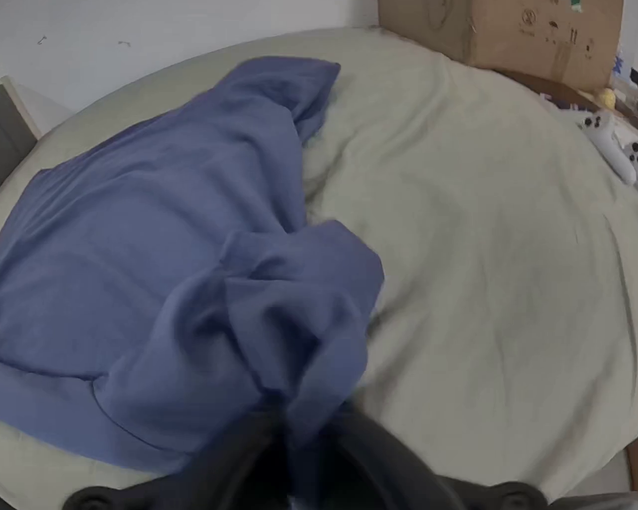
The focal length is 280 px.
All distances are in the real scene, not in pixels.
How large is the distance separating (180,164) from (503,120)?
0.372 m

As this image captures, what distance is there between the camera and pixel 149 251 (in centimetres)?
18.6

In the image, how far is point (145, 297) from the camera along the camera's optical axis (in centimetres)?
16.5

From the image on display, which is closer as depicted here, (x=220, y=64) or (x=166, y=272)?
(x=166, y=272)

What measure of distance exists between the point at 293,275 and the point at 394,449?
99mm

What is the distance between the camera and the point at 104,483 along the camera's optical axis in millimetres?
94

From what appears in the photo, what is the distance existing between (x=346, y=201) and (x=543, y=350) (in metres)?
0.163

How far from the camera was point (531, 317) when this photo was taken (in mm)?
135

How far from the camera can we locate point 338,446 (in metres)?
0.069

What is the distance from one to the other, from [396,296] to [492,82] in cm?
47.3

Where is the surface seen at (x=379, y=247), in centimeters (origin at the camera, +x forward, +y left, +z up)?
(17.6, -3.8, 0.5)

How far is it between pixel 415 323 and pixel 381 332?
0.065 feet

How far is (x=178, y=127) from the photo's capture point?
311 mm

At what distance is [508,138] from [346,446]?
328 millimetres

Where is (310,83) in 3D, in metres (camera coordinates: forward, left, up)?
(0.299, 0.008, 0.204)

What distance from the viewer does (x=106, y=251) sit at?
0.194 m

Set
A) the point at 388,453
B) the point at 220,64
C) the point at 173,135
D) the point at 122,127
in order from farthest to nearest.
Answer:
the point at 220,64, the point at 122,127, the point at 173,135, the point at 388,453

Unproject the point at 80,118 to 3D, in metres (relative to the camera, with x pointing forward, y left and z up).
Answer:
(0.671, 0.809, 0.497)

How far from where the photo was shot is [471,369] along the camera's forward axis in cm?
12.4

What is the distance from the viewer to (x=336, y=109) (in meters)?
0.307

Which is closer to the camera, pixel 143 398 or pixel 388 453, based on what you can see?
pixel 388 453

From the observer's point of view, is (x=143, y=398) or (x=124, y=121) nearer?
(x=143, y=398)

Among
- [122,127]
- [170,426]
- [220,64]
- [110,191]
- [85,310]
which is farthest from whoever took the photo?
[220,64]
